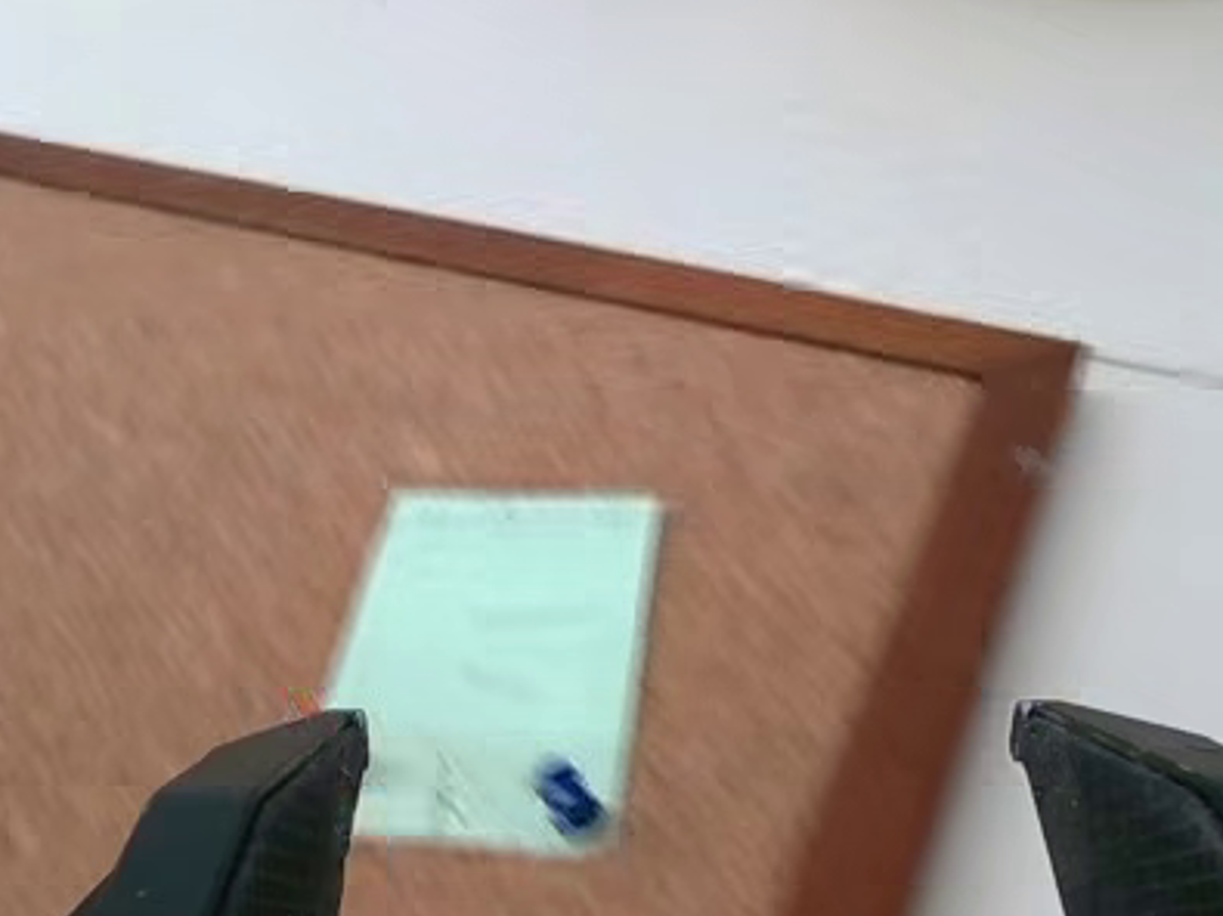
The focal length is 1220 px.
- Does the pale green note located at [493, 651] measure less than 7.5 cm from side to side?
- yep
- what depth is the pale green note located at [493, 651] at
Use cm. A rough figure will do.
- The pale green note located at [493, 651] sits about 21 cm away.
